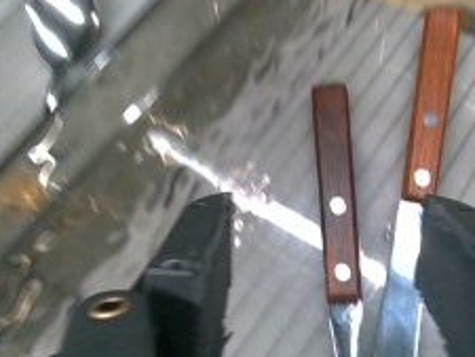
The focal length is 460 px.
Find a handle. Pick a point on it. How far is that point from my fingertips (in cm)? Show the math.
Where the fingertips would meet: pixel (316, 221), depth: about 11.2 cm
Handle: pixel (328, 94), depth: about 20.5 cm
Forward = object depth - fingertip depth = 20.5 - 11.2 = 9.3 cm
Right of the fingertips: about 1.2 cm
Down from the fingertips: about -5.1 cm
Straight-line distance = sqrt(forward^2 + right^2 + down^2) = sqrt(9.3^2 + 1.2^2 + (-5.1)^2) = 10.7 cm
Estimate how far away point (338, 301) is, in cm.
17.5
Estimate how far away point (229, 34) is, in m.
0.151
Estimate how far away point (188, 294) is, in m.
0.070
